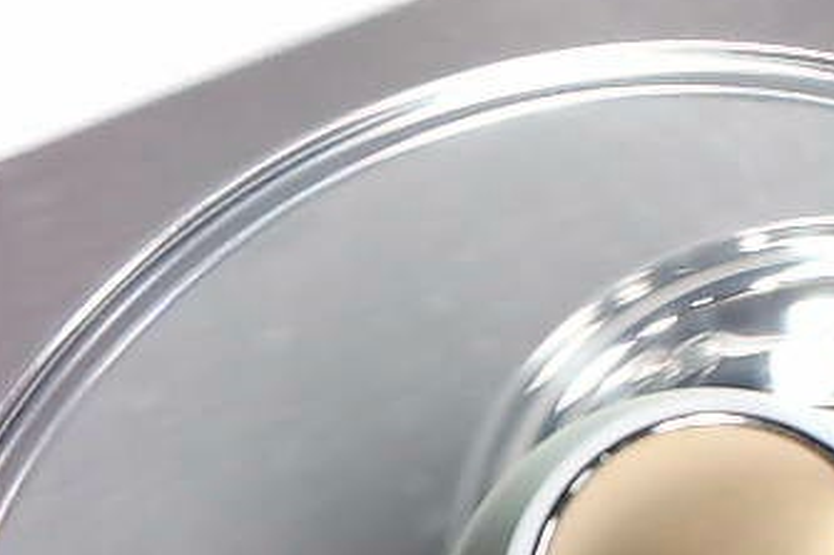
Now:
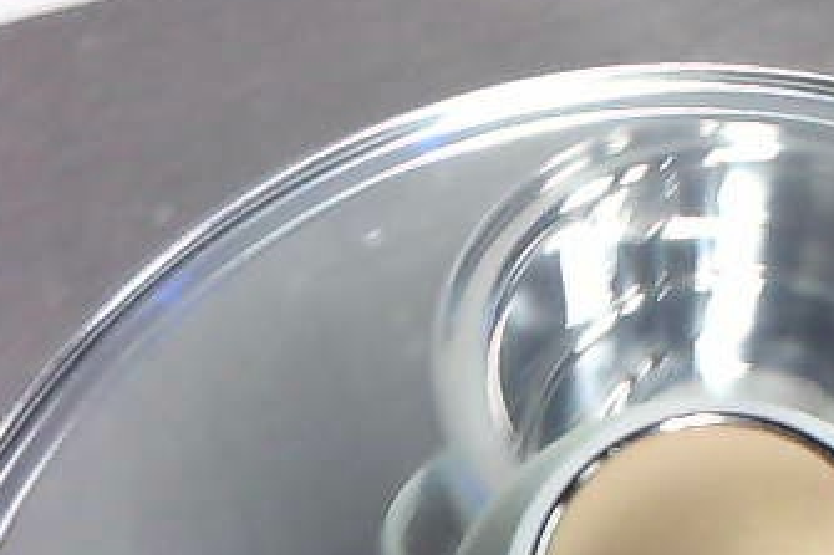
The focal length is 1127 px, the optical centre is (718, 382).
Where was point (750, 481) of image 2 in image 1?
moved
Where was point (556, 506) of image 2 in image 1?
moved
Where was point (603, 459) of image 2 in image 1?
moved
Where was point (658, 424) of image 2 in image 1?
moved
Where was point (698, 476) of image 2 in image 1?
moved
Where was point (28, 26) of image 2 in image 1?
out of view
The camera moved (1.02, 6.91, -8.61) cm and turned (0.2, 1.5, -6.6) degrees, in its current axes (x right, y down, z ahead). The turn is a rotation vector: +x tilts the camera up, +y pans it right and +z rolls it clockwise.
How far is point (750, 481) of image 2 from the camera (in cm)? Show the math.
In image 1: it moved, so can't triangulate
Depth ~ 11.4 cm
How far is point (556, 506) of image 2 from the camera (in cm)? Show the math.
In image 1: it moved, so can't triangulate
Depth ~ 11.4 cm
